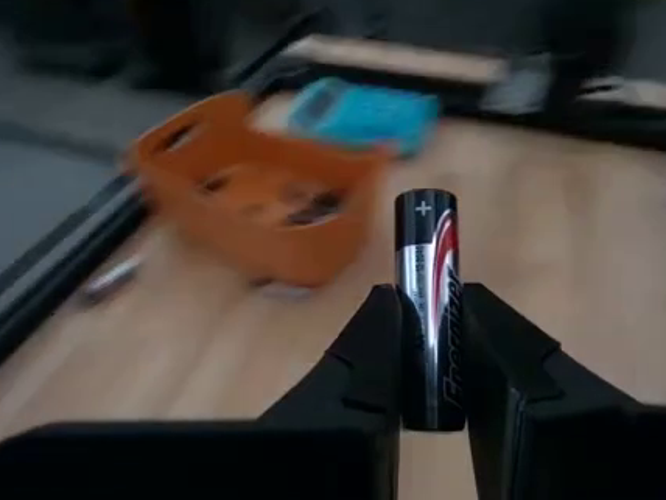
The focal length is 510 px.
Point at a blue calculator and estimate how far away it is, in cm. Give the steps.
Location: (350, 116)
Opposite edges: (292, 103), (430, 128)
Apparent span = sqrt((430 - 292)^2 + (128 - 103)^2) = 140 px
Physical span: about 16.3 cm
Depth = focal length * physical span / apparent span = 510 * 16.3 / 140 = 59.4 cm
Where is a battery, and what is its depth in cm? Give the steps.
Location: (427, 220)
Opposite edges: (424, 189), (435, 430)
Apparent span = sqrt((435 - 424)^2 + (430 - 189)^2) = 241 px
Physical span: about 4.7 cm
Depth = focal length * physical span / apparent span = 510 * 4.7 / 241 = 9.9 cm
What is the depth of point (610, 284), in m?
0.415
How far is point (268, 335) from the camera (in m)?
0.374
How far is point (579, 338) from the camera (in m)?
0.374
